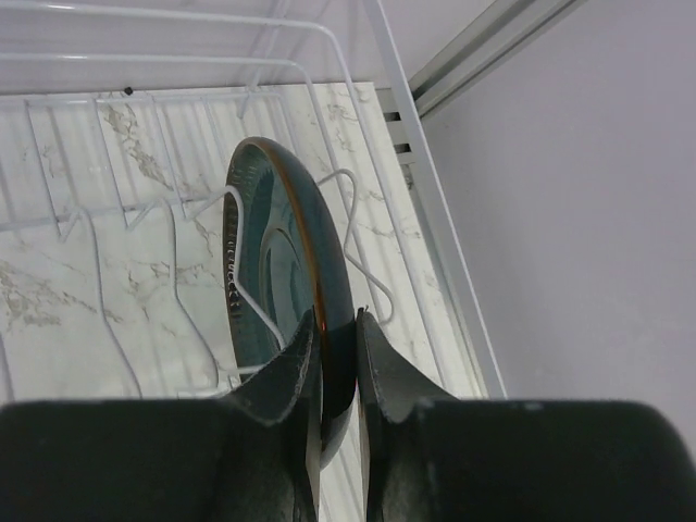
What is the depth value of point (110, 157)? 24.3 centimetres
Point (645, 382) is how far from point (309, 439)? 30.4 centimetres
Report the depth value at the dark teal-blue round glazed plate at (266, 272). 21.1 centimetres
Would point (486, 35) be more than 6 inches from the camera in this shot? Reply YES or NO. YES
